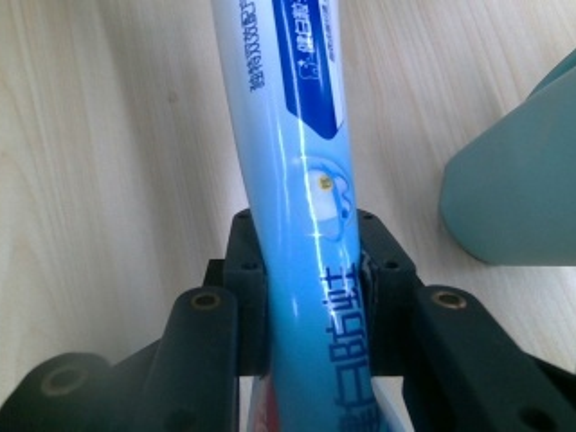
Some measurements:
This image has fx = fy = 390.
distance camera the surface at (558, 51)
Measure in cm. That's 28.1 cm.
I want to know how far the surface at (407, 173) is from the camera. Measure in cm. About 22.5 cm from the camera.
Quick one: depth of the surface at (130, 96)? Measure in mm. Its depth is about 193 mm.
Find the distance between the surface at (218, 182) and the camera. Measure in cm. The depth is 19.5 cm.
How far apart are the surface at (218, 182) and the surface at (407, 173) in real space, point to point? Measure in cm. They're about 10.7 cm apart.
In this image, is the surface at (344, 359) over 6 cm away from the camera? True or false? True.
